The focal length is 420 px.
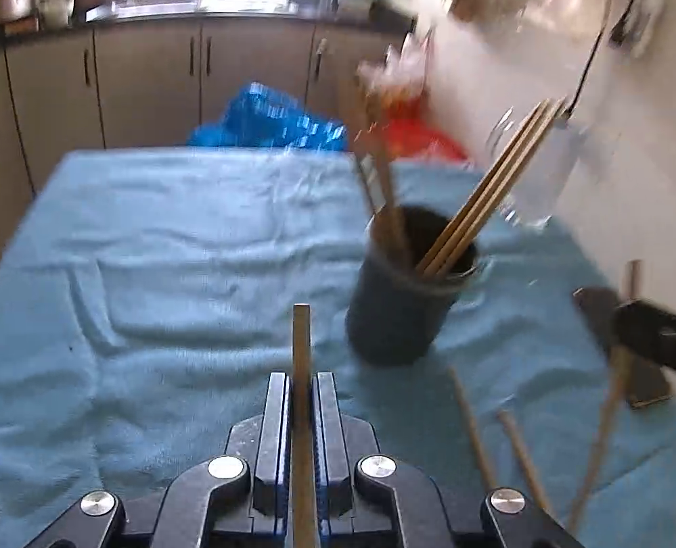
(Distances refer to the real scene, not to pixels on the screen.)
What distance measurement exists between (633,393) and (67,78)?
1.630 m

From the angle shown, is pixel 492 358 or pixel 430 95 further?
pixel 430 95

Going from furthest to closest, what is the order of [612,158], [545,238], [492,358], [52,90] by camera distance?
[52,90]
[612,158]
[545,238]
[492,358]

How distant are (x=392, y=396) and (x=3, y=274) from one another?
0.371 meters

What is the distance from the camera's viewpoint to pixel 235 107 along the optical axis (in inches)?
34.62

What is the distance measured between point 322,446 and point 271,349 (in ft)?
0.759

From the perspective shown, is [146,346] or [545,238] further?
[545,238]

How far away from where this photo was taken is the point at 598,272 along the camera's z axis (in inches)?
19.24

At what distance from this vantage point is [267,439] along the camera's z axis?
0.088 metres

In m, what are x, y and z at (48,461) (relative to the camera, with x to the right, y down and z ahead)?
(-0.187, 0.124, 0.203)

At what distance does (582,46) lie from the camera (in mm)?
549

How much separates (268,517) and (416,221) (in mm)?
270

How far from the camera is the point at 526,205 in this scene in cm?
52.0

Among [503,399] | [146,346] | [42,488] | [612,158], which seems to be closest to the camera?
[42,488]

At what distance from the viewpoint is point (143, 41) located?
42.77 inches

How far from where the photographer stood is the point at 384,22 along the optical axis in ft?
4.161

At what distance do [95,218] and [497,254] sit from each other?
0.453 meters

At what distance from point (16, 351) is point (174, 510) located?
0.294 m

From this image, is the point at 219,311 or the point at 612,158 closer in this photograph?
the point at 219,311

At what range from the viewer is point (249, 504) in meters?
0.073

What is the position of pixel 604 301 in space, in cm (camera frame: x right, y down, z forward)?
(32.5, 3.2, 43.0)

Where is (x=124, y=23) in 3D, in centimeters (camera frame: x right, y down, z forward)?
(-66.5, -81.1, 102.6)

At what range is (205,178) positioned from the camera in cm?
47.3
